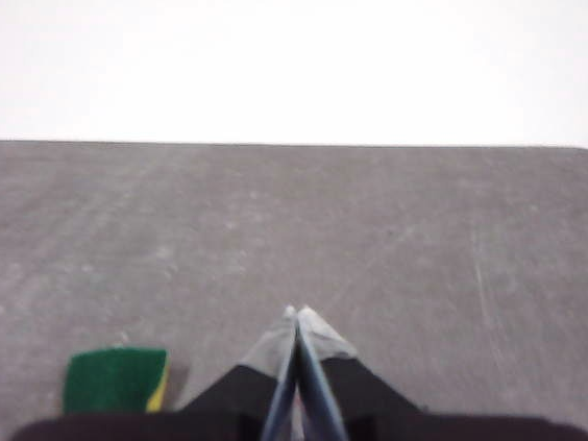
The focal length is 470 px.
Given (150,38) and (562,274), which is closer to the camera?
(562,274)

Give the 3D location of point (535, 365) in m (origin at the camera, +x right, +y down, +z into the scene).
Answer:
(0.186, 0.112, 0.360)

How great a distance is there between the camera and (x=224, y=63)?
726 mm

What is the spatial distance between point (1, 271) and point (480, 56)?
0.677m

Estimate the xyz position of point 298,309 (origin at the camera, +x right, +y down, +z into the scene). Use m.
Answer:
(0.004, 0.080, 0.421)

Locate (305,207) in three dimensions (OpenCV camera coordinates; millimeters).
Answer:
(15, -16, 589)

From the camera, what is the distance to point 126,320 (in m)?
0.409

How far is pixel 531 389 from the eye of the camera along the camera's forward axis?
0.341 meters

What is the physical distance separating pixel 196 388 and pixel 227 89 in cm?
51.9

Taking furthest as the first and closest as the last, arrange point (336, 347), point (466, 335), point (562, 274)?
point (562, 274) > point (466, 335) > point (336, 347)

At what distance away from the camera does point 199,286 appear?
17.76 inches

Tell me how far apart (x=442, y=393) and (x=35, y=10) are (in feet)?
2.455

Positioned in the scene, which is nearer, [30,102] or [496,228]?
[496,228]

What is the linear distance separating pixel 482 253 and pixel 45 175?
59.0 centimetres

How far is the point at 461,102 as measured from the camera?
73.4 centimetres

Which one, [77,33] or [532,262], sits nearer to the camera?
[532,262]

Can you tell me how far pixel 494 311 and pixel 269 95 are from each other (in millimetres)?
482

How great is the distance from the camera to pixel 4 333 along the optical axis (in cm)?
39.7

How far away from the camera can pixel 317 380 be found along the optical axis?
3.71 inches

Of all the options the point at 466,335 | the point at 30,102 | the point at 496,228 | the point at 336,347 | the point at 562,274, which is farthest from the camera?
the point at 30,102

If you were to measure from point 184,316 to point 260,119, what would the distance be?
1.416 ft

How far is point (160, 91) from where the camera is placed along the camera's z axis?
0.752 m

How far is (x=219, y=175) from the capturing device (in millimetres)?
676
